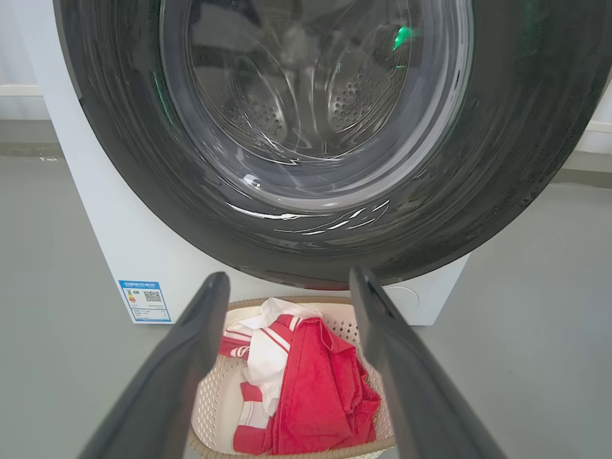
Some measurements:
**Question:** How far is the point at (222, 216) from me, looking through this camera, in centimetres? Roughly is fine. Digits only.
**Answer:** 39

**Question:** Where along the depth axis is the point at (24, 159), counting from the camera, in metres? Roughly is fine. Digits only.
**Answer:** 1.02

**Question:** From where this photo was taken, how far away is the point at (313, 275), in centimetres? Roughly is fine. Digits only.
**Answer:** 40

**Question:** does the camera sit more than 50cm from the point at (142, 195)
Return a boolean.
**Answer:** false

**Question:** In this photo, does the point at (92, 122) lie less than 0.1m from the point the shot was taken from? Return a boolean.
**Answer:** false

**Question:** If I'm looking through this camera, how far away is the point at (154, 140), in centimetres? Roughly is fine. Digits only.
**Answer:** 34

